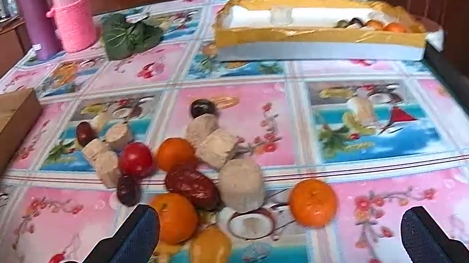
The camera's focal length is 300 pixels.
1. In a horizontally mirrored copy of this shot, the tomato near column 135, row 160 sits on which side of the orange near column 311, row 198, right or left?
Right.
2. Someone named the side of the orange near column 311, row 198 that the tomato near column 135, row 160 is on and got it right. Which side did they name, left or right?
Left.
